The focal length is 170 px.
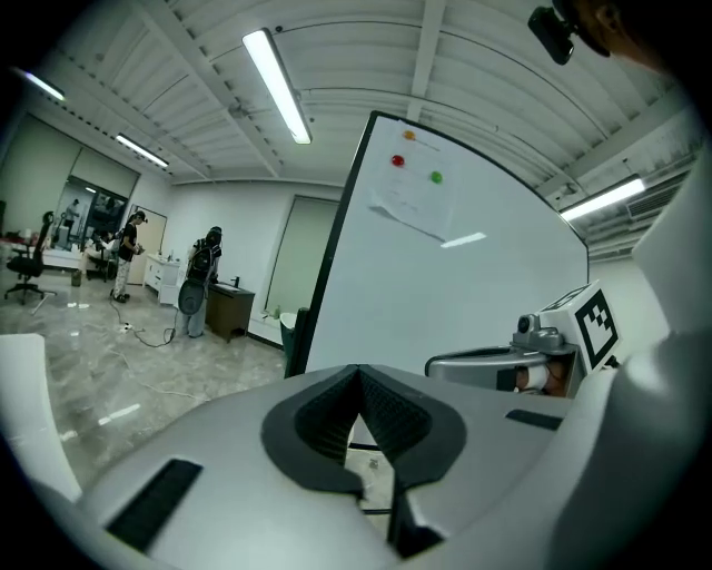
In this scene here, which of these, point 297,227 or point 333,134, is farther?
point 297,227

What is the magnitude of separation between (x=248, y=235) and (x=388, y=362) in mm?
3116

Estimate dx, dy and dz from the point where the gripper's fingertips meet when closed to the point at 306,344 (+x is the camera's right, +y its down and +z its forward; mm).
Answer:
(-111, 70, 218)

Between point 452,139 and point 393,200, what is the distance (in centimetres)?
31.6

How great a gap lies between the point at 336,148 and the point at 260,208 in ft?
5.498

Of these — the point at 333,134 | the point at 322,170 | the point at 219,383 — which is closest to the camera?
the point at 219,383

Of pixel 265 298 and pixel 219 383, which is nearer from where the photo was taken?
pixel 219 383

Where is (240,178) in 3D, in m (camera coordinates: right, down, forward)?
(-2.141, -1.971, 2.445)

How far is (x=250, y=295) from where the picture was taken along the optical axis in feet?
7.935

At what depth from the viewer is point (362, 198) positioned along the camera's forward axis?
13.46 inches

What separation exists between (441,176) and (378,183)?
0.552ft

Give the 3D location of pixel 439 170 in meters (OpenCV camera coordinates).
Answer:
(0.214, -0.292, 0.356)

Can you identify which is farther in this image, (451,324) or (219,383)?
(219,383)

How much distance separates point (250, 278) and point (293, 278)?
0.754 m

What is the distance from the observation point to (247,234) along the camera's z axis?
2.557 m

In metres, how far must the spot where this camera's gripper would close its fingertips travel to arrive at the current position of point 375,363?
0.254

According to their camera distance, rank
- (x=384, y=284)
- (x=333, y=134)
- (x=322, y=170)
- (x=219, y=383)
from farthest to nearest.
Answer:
(x=322, y=170)
(x=333, y=134)
(x=219, y=383)
(x=384, y=284)

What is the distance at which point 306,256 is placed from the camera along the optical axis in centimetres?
258.1

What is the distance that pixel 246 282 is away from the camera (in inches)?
99.48

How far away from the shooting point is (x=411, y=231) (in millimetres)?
346

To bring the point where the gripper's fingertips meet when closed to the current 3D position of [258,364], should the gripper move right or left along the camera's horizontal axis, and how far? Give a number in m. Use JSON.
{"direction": "left", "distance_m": 1.239}

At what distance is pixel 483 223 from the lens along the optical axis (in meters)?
0.360

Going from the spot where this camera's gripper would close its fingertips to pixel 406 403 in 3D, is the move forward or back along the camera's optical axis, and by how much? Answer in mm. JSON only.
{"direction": "back", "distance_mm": 50}

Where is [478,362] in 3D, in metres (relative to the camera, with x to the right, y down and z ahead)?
(0.099, 0.063, 0.112)

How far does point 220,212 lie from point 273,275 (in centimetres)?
176.9

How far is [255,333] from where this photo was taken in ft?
8.120

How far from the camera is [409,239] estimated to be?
346mm
